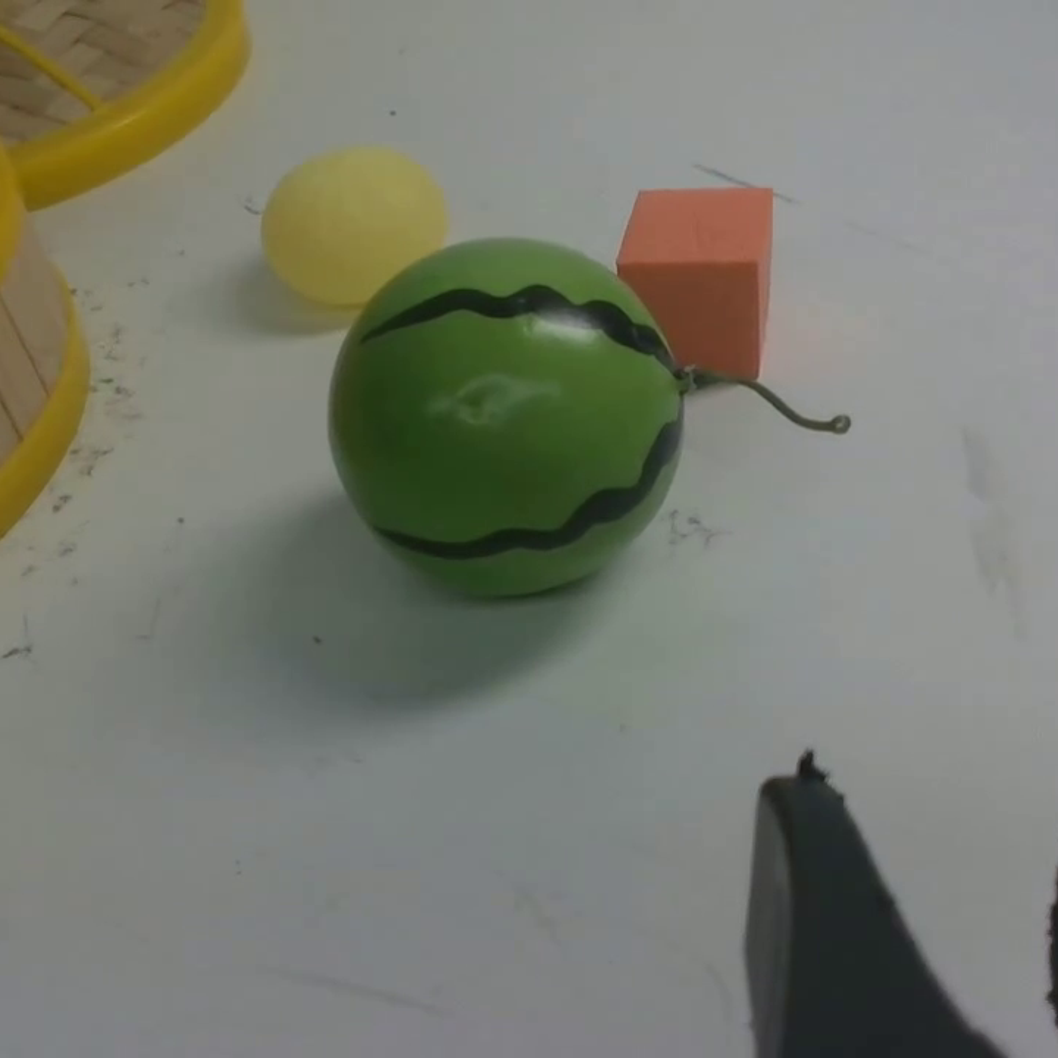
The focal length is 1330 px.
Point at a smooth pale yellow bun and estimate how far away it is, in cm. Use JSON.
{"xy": [354, 218], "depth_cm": 37.9}
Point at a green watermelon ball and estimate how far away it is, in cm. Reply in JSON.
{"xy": [504, 379], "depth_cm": 25.5}
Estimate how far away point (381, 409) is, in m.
0.263
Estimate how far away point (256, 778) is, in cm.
28.0
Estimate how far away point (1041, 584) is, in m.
0.281
